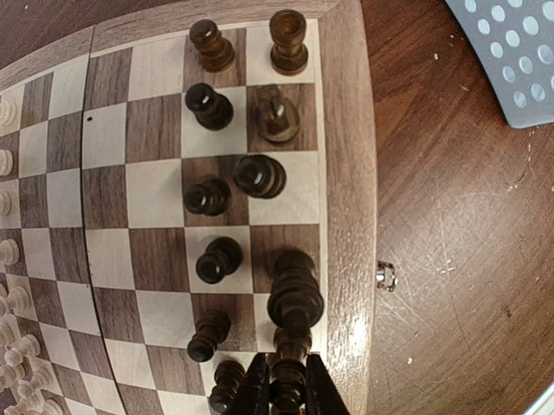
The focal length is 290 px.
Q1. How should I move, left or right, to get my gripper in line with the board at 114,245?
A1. left

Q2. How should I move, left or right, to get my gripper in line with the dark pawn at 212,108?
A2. left

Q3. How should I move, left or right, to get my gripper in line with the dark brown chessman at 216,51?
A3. left

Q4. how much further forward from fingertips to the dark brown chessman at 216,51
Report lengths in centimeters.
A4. around 5.9 cm

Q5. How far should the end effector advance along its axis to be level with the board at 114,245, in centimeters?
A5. around 4.5 cm

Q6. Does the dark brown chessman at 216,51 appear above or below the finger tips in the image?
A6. above

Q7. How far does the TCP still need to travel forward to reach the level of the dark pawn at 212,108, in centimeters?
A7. around 4.4 cm

